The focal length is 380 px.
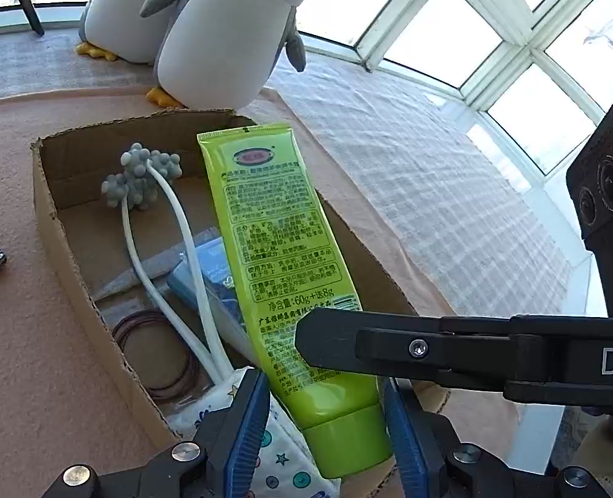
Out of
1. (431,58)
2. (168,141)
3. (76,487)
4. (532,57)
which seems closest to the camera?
(76,487)

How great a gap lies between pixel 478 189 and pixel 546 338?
717 mm

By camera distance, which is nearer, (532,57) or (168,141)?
(168,141)

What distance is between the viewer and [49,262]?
20.2 centimetres

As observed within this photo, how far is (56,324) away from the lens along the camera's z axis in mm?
183

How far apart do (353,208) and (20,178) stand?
0.321m

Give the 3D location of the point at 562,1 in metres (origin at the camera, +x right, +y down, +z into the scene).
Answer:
(0.925, -0.959, 0.938)

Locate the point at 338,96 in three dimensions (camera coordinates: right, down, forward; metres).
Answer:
(0.052, -0.264, 0.613)

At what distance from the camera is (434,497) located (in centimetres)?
6.2

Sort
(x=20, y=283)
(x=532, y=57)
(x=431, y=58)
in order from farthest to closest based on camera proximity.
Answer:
(x=532, y=57)
(x=431, y=58)
(x=20, y=283)

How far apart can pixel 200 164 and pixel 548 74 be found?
4.731ft

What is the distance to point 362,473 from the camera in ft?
0.578

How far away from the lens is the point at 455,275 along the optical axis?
0.439 m

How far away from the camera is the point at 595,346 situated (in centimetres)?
5.7

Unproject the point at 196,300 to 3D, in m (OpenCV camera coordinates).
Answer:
(-0.065, 0.029, 0.212)

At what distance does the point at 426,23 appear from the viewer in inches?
34.62

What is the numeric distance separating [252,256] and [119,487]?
0.092 m

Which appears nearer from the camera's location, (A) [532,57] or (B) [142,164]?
(B) [142,164]

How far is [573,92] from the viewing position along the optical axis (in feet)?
3.518

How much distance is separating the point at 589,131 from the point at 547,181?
0.281 m

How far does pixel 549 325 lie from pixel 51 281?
0.808ft

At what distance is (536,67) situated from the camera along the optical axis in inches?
45.66

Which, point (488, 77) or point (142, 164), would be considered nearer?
point (142, 164)
